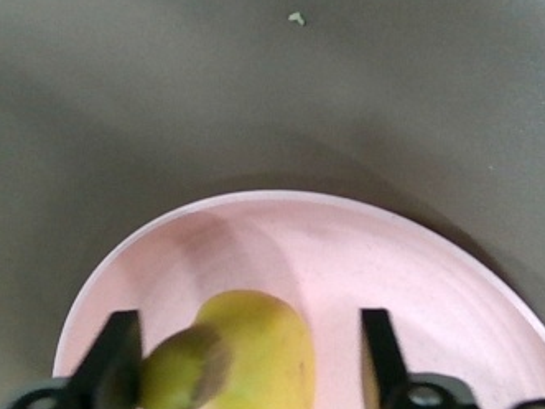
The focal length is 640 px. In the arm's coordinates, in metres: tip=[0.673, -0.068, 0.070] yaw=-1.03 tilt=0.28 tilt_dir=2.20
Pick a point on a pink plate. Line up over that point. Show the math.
Pink plate: at (338, 256)
Spot straight below the gripper: (305, 265)
Error right in the image ≈ 0.011 m
Error up in the image ≈ 0.005 m
Image right, in the arm's axes = (cos(yaw), sin(yaw)) = (cos(-1.03), sin(-1.03)) = (0.515, -0.857)
Image up, in the arm's axes = (-sin(yaw), cos(yaw)) = (0.857, 0.515)
Move = error right * image right + error up * image up = 0.011 * (0.515, -0.857) + 0.005 * (0.857, 0.515) = (0.010, -0.007) m
New position = tip + move = (0.673, -0.068) + (0.010, -0.007) = (0.683, -0.075) m
Distance to move = sqrt(0.010^2 + (-0.007)^2) = 0.012 m
Lined up to begin with (within 0.02 m)? 0.012 < 0.02, so yes
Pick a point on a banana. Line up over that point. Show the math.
Banana: at (242, 363)
Spot straight below the gripper: (305, 265)
Error right in the image ≈ -0.008 m
Error up in the image ≈ -0.013 m
Image right, in the arm's axes = (cos(yaw), sin(yaw)) = (cos(-1.03), sin(-1.03)) = (0.515, -0.857)
Image up, in the arm's axes = (-sin(yaw), cos(yaw)) = (0.857, 0.515)
Move = error right * image right + error up * image up = -0.008 * (0.515, -0.857) + (-0.013) * (0.857, 0.515) = (-0.015, 0.000) m
New position = tip + move = (0.673, -0.068) + (-0.015, 0.000) = (0.658, -0.068) m
Distance to move = sqrt((-0.015)^2 + 0.000^2) = 0.015 m
Lined up to begin with (within 0.02 m)? 0.015 < 0.02, so yes
